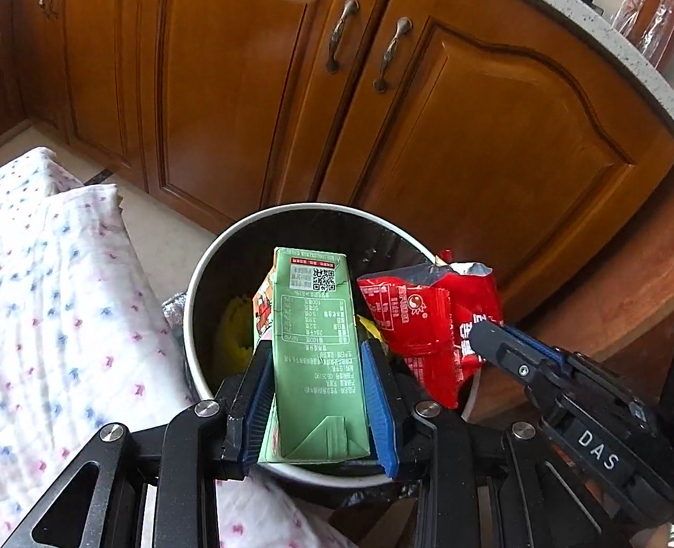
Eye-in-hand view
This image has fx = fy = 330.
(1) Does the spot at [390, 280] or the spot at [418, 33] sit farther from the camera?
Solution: the spot at [418, 33]
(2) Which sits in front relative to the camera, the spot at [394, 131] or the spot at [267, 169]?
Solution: the spot at [394, 131]
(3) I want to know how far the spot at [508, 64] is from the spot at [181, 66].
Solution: 525 millimetres
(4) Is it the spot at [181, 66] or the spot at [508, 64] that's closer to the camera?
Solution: the spot at [508, 64]
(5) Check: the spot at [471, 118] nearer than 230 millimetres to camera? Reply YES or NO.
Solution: NO
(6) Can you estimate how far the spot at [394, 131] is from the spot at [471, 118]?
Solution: 112 millimetres
